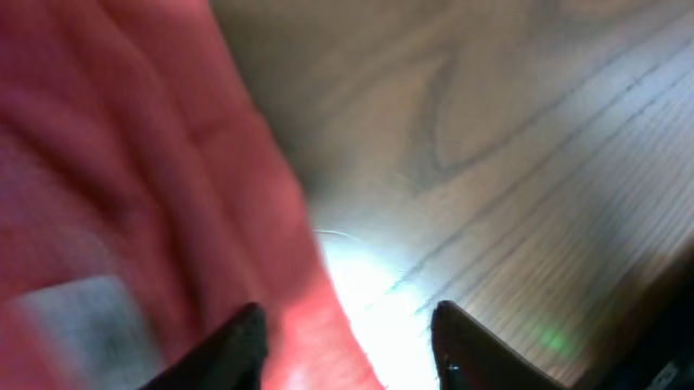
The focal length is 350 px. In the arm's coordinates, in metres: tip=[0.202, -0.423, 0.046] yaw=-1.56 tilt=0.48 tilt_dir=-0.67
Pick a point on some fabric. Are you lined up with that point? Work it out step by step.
Fabric: pixel (150, 194)
Where the gripper would land: (306, 266)
Error right in the picture ≈ -0.057 m
Error up in the picture ≈ 0.031 m
Picture right, in the arm's axes = (cos(yaw), sin(yaw)) = (cos(-1.56), sin(-1.56)) = (0.011, -1.000)
Picture up, in the arm's axes = (-sin(yaw), cos(yaw)) = (1.000, 0.011)
Move = error right × picture right + error up × picture up = -0.057 × (0.011, -1.000) + 0.031 × (1.000, 0.011) = (0.030, 0.057) m
New position = tip + move = (0.202, -0.423) + (0.030, 0.057) = (0.232, -0.366) m
Length of the move = √(0.030² + 0.057²) = 0.064 m
Lined up (within 0.02 m)? 0.064 ≥ 0.02, so no
